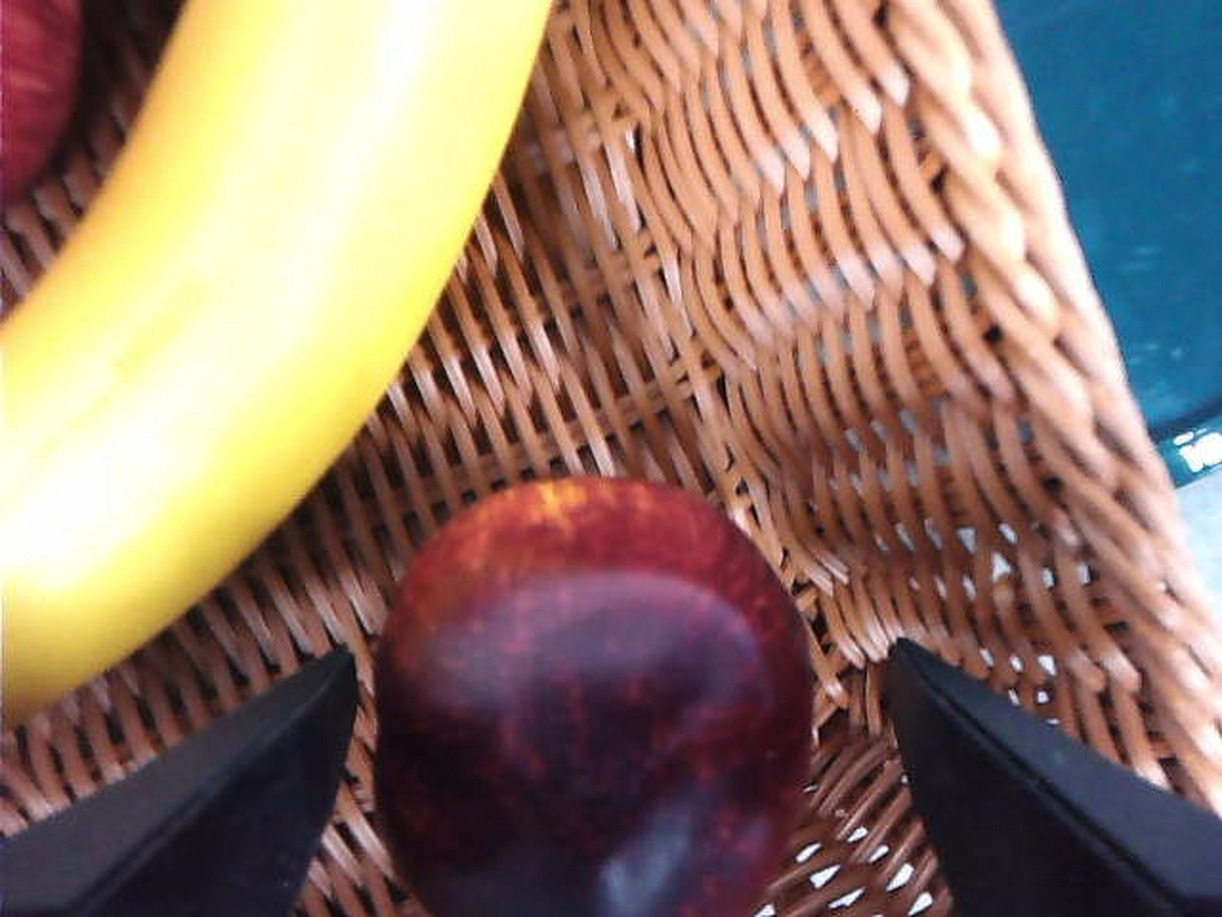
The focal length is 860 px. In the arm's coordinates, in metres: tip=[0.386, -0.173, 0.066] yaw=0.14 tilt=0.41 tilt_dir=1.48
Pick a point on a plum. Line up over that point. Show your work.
Plum: at (596, 698)
Going straight down, the gripper lands at: (632, 667)
Error right in the image ≈ -0.007 m
Error up in the image ≈ 0.003 m
Image right, in the arm's axes = (cos(yaw), sin(yaw)) = (cos(0.14), sin(0.14)) = (0.990, 0.140)
Image up, in the arm's axes = (-sin(yaw), cos(yaw)) = (-0.140, 0.990)
Move = error right × image right + error up × image up = -0.007 × (0.990, 0.140) + 0.003 × (-0.140, 0.990) = (-0.007, 0.002) m
Goal = tip + move = (0.386, -0.173) + (-0.007, 0.002) = (0.379, -0.171) m
Length of the move = √((-0.007)² + 0.002²) = 0.007 m
Lined up already (within 0.02 m)? 0.007 < 0.02, so yes
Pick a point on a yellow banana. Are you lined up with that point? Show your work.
Yellow banana: at (231, 344)
Going straight down, the gripper lands at: (632, 667)
Error right in the image ≈ -0.048 m
Error up in the image ≈ 0.042 m
Image right, in the arm's axes = (cos(yaw), sin(yaw)) = (cos(0.14), sin(0.14)) = (0.990, 0.140)
Image up, in the arm's axes = (-sin(yaw), cos(yaw)) = (-0.140, 0.990)
Move = error right × image right + error up × image up = -0.048 × (0.990, 0.140) + 0.042 × (-0.140, 0.990) = (-0.053, 0.035) m
Goal = tip + move = (0.386, -0.173) + (-0.053, 0.035) = (0.333, -0.138) m
Length of the move = √((-0.053)² + 0.035²) = 0.064 m
Lined up (within 0.02 m)? 0.064 ≥ 0.02, so no
